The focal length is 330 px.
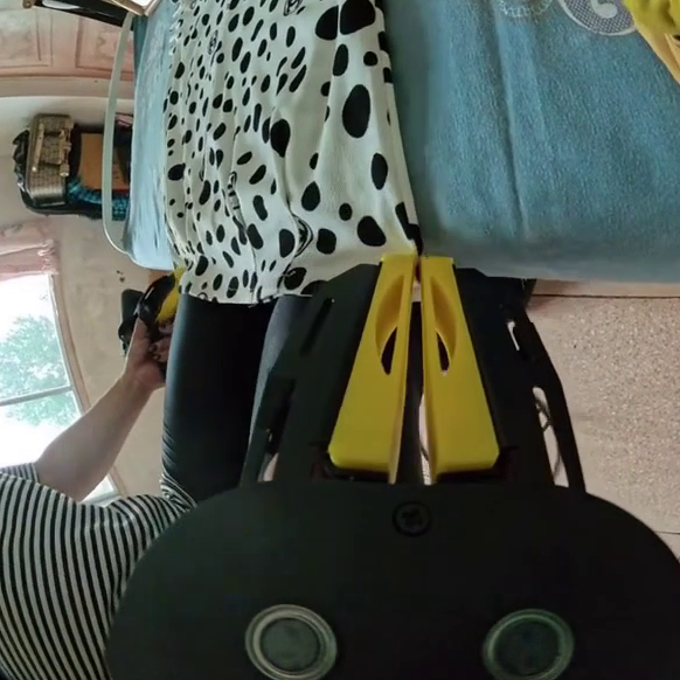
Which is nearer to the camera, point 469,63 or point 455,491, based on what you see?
point 455,491

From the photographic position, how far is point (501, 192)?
147 mm

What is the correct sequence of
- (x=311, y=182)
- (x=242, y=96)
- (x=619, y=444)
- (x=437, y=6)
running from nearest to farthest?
(x=437, y=6) → (x=311, y=182) → (x=242, y=96) → (x=619, y=444)

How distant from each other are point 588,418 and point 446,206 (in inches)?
32.58

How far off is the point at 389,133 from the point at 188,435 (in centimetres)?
49.4

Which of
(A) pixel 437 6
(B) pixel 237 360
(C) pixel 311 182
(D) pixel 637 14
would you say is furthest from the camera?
(B) pixel 237 360

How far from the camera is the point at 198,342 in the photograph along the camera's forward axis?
482 mm

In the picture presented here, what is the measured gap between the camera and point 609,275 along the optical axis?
0.145m

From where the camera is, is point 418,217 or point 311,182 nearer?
point 418,217

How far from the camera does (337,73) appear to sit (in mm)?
187

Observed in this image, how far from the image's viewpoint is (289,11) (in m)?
0.229

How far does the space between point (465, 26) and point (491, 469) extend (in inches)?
8.83

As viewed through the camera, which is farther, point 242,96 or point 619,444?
point 619,444

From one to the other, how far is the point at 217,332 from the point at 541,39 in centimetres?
49.9

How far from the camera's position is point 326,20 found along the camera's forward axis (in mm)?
191

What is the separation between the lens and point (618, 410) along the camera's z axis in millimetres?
621

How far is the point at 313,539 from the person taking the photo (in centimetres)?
5.2

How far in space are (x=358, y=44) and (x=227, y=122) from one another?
10.60 inches

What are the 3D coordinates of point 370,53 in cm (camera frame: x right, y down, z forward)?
(1.1, -18.9, 16.4)

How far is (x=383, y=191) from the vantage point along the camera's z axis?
0.187m

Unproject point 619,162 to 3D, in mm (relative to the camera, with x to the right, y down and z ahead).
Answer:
(128, -77, 97)

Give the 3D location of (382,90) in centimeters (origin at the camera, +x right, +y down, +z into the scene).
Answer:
(2.1, -15.9, 16.9)

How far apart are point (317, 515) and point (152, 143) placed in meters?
1.015
